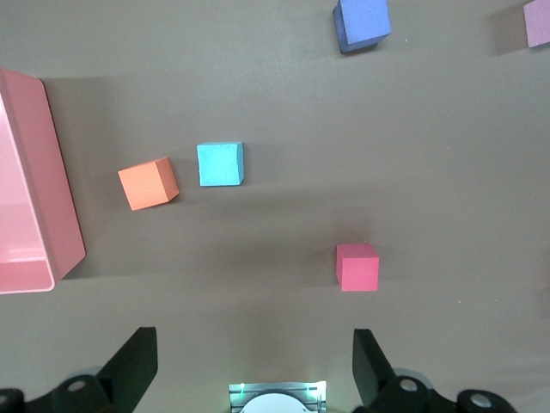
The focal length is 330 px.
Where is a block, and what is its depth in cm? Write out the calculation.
Pixel: (149, 184)
Edge pixels: (125, 192), (174, 176)
Size in pixels = sqrt((174 - 125)^2 + (192 - 176)^2) = 52 px
Physical size ≈ 7.9 cm
Distance from the camera = focal length * physical size / size in pixels = 330 * 7.9 / 52 = 50.1 cm
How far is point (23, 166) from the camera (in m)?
0.448
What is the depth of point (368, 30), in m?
0.438
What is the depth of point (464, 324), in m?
0.626
